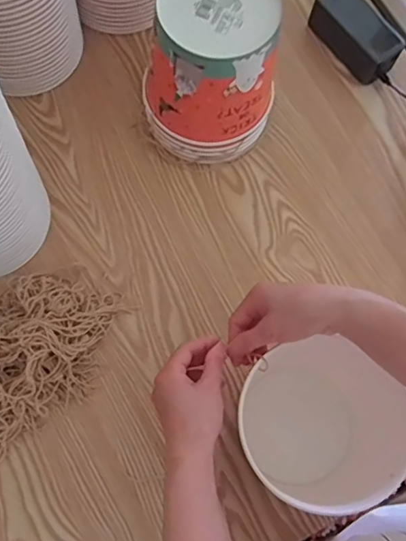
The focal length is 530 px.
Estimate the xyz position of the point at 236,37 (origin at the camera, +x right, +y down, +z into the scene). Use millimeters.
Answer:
(33, -237, 563)

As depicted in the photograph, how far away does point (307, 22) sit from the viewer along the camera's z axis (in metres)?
0.786

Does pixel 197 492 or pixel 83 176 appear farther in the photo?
pixel 83 176

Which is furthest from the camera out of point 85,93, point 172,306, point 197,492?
point 85,93

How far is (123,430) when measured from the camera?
0.592 metres

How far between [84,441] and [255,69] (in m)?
0.447

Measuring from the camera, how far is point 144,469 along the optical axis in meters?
0.580

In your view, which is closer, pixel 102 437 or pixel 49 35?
pixel 102 437

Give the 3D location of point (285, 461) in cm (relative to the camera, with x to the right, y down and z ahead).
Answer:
(9.5, 22.1, 59.9)

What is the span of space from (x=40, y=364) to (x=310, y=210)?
38.7 cm

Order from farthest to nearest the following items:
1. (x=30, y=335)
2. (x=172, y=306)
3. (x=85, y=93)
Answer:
(x=85, y=93) → (x=172, y=306) → (x=30, y=335)

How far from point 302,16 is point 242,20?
26.0cm

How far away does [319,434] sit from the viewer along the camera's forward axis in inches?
24.02

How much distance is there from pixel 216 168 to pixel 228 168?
0.61 inches

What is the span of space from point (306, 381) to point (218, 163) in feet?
0.990

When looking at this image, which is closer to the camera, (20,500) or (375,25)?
(20,500)

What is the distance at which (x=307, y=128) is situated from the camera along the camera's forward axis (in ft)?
2.410

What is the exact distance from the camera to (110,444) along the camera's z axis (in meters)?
0.586

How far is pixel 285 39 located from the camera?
2.552 ft

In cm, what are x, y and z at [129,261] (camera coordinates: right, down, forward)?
(-9.2, -1.1, 65.8)

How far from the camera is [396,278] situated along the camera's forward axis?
26.86 inches

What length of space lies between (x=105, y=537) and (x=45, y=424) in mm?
142

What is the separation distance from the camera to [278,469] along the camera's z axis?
0.596 m
